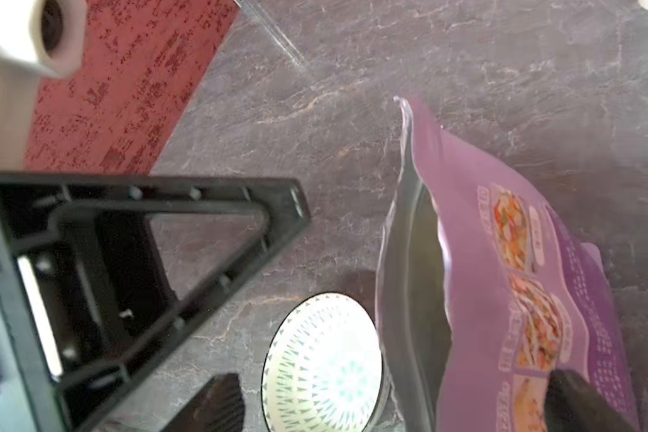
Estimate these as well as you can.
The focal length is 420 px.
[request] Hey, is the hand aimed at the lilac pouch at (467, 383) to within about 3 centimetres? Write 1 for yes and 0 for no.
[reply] 0
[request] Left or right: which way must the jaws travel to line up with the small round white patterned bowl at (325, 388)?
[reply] Left.
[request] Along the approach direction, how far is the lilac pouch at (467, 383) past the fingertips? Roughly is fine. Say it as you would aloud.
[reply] Three centimetres.
